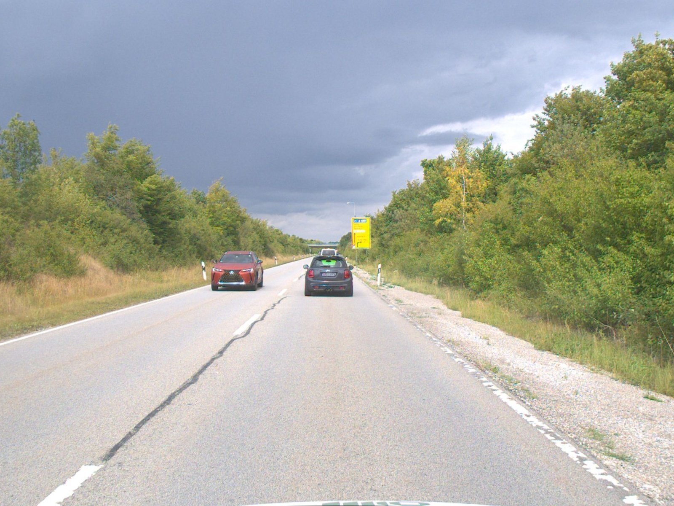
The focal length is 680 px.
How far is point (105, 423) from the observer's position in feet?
19.7

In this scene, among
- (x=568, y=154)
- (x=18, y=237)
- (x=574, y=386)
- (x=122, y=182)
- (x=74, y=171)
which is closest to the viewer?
(x=574, y=386)

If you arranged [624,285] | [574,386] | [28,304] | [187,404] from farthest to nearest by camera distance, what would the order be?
[28,304] > [624,285] > [574,386] > [187,404]

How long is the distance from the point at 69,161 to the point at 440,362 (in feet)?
101

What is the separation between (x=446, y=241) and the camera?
35037mm

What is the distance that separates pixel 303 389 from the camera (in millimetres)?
7505

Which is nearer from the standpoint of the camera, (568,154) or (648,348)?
(648,348)

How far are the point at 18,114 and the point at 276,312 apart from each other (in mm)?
17775

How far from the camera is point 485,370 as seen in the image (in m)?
8.85

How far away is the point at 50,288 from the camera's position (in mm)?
22138

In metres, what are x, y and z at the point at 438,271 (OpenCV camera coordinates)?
(4.81, 0.82, 32.25)

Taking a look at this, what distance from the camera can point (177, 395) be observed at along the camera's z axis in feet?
23.6

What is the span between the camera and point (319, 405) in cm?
679

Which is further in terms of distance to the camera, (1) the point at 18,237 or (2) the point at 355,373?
(1) the point at 18,237

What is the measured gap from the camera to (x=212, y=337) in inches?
471

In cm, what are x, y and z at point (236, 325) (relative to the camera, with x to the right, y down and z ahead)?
(-207, 141, 1393)

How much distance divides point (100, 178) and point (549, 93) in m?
23.5

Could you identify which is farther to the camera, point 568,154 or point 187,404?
point 568,154

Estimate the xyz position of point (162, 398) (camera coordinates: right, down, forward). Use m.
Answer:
(-1.81, 1.44, 7.06)

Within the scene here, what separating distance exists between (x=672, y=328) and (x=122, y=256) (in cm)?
2606

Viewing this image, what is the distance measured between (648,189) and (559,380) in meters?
7.42

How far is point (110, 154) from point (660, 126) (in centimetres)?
3122

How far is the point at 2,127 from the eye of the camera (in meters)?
28.1
